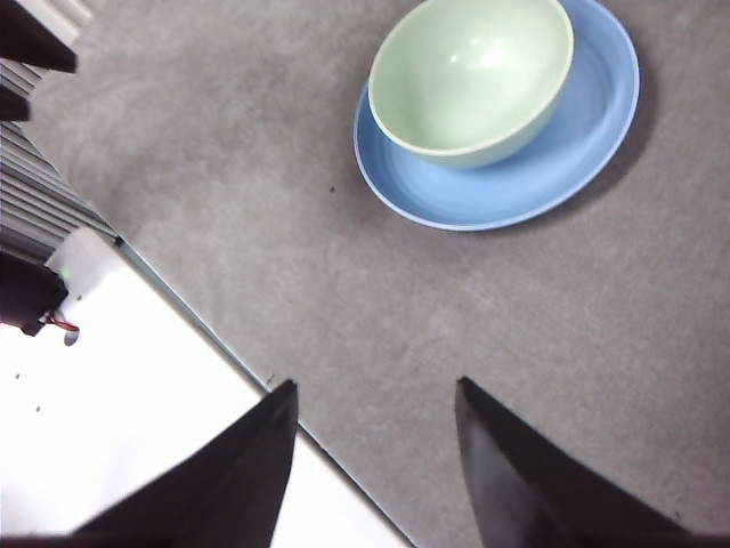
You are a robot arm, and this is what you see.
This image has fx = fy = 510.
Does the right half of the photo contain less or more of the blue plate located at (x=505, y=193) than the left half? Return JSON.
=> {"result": "more"}
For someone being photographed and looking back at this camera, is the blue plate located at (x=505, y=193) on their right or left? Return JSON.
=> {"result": "left"}
